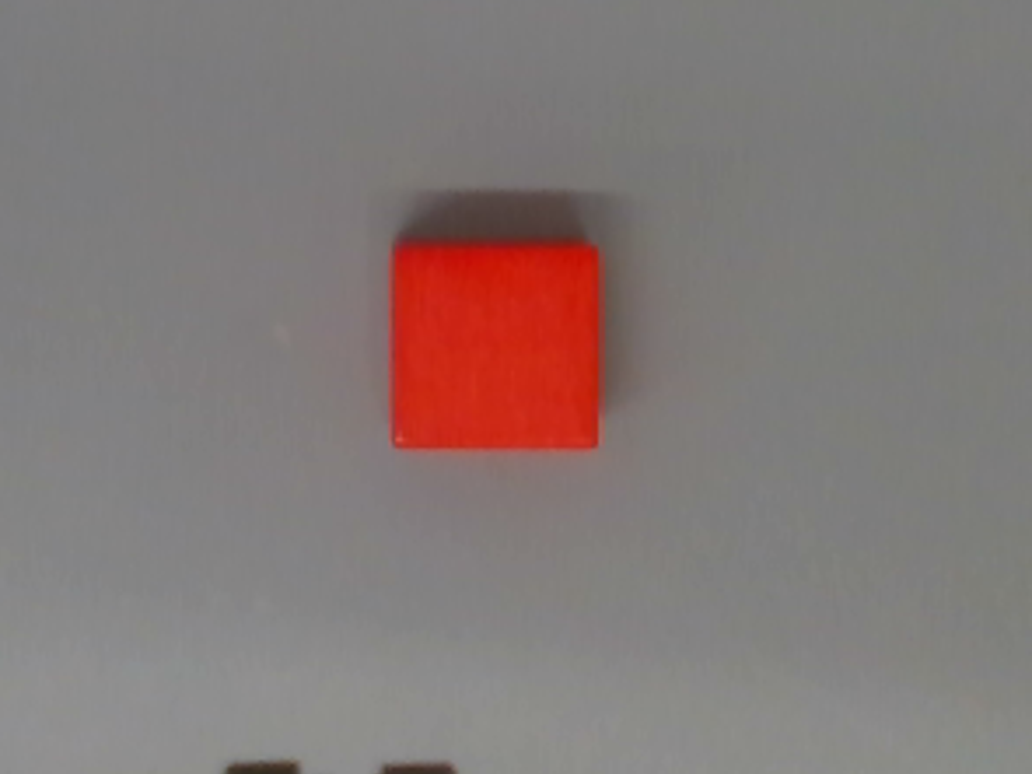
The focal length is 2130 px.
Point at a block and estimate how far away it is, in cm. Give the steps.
Position in the image: (491, 316)
Edges: (495, 246), (495, 450)
Span in the image = 450 - 246 = 204 px
Actual span ≈ 4.3 cm
Depth = focal length · actual span / span in the image = 2130 · 4.3 / 204 = 44.9 cm
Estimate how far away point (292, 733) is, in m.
0.477
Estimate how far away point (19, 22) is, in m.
0.472
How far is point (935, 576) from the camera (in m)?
0.474
